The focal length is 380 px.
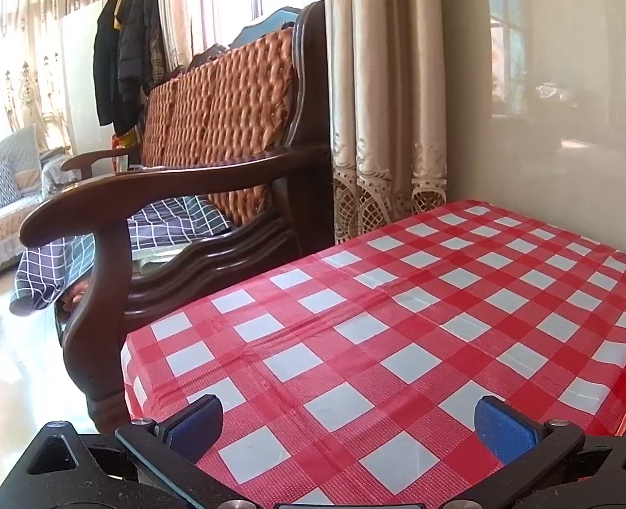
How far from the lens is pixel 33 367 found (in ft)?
4.01

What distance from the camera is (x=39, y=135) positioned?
98.15 inches

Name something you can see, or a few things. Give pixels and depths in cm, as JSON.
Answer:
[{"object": "armchair", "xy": [154, 197], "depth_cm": 56.7}]

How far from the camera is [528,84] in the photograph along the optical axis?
1.558ft

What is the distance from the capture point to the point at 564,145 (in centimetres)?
45.8

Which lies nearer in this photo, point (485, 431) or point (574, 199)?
point (485, 431)

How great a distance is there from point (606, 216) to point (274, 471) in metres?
0.53

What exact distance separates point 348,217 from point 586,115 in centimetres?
43.0

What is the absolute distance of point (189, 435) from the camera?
4.11 inches

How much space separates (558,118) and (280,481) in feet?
1.85

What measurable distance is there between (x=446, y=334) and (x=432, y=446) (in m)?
0.11

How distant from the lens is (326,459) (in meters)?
0.19

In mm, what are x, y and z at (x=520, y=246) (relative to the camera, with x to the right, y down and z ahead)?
(247, -16, 416)

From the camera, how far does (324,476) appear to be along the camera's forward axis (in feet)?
0.59

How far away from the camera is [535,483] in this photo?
58 millimetres

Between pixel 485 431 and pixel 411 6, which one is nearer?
pixel 485 431

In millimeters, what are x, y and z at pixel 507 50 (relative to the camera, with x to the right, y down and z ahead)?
(286, -329, 483)

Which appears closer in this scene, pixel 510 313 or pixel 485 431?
pixel 485 431
